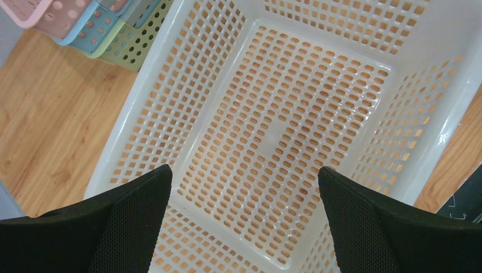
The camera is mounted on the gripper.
fingers to the white basket at column 288, row 86 how far
In millimetres, please. Answer in JSON. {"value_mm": 194}
What's the fingertip-to-target distance if the target is the pink basket at column 50, row 16? In millimetres, please. Answer in JSON. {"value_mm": 254}
